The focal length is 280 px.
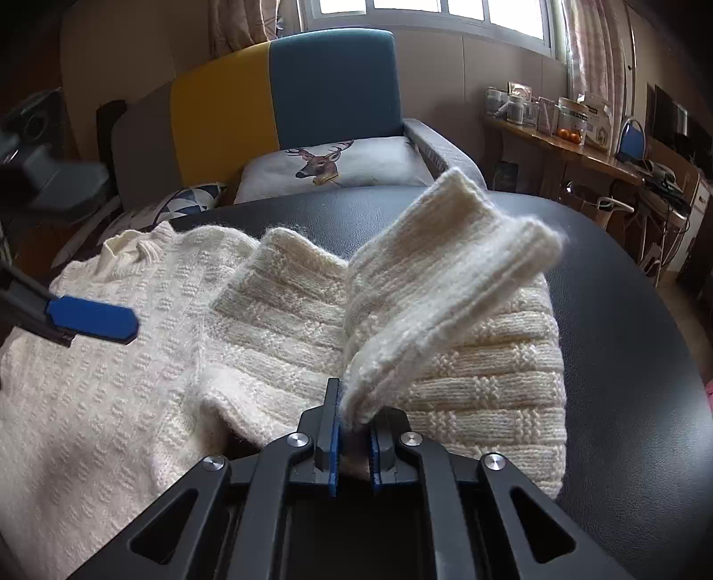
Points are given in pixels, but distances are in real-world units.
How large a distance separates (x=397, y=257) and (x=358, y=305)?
0.094ft

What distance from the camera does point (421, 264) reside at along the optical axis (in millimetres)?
114

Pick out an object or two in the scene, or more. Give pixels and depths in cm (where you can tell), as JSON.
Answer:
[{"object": "table", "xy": [624, 335]}, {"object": "sweater", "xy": [111, 379]}, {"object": "deer pillow", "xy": [329, 164], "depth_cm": 58.1}, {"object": "wooden desk", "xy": [556, 147], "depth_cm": 47.7}]

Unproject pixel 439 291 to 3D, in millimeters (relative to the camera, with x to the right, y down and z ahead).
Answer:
(32, -6, 96)

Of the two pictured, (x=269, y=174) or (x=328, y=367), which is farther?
(x=269, y=174)

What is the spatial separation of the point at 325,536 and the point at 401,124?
0.892m

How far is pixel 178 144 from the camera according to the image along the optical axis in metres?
0.665

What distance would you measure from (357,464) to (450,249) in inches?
3.85

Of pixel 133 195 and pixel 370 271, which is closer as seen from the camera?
pixel 370 271

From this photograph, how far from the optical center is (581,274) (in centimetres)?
18.8

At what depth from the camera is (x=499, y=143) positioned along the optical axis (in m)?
0.851

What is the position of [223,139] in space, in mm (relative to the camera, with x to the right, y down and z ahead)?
(-410, -543, 677)

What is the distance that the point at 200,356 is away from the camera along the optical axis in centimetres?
15.0

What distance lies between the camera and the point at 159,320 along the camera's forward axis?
0.179m

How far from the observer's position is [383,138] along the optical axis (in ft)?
2.097

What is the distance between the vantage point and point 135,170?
2.298 ft

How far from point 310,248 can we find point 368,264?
0.169 ft

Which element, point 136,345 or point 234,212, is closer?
point 136,345
